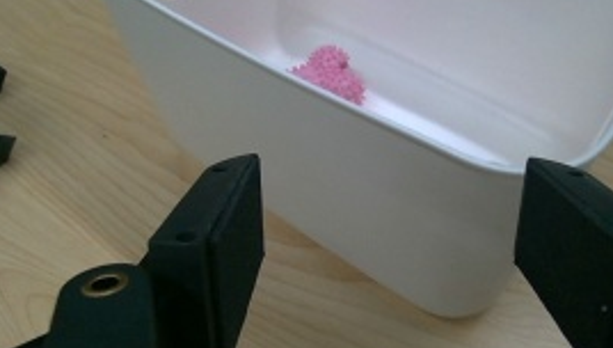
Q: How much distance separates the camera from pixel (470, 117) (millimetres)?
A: 337
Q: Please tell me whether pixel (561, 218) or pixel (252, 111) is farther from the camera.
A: pixel (252, 111)
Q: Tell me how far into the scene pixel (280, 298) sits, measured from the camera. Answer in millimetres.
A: 284
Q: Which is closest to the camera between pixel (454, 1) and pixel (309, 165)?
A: pixel (309, 165)
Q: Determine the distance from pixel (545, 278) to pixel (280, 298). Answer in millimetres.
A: 211
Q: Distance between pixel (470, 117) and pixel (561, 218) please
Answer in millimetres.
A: 269
